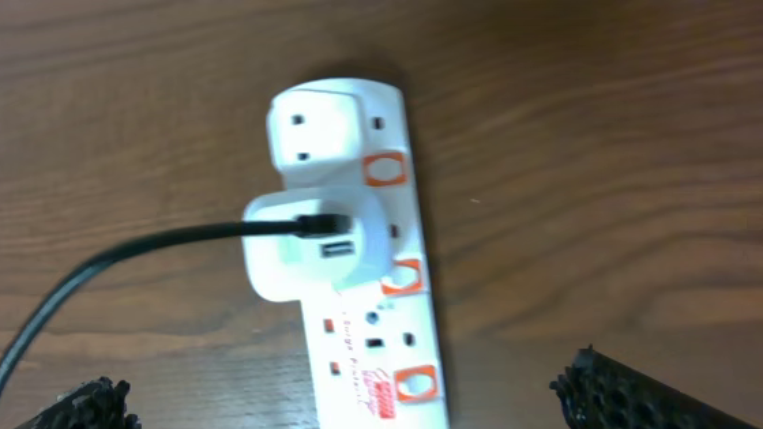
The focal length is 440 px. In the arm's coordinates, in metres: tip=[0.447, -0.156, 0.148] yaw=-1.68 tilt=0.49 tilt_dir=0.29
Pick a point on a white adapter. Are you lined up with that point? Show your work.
White adapter: at (353, 274)
Spot straight below the gripper: (379, 318)
Gap right in the picture ≈ -0.009 m
Gap up in the picture ≈ 0.024 m
Picture right, in the arm's axes = (cos(yaw), sin(yaw)) = (cos(-1.68), sin(-1.68)) = (-0.109, -0.994)
Picture up, in the arm's axes = (-sin(yaw), cos(yaw)) = (0.994, -0.109)
Move = gap right × picture right + gap up × picture up = -0.009 × (-0.109, -0.994) + 0.024 × (0.994, -0.109) = (0.025, 0.006) m
New position = tip + move = (0.447, -0.156) + (0.025, 0.006) = (0.472, -0.150) m
Distance to move = √(0.025² + 0.006²) = 0.026 m
Lined up (within 0.02 m)? 0.026 ≥ 0.02, so no
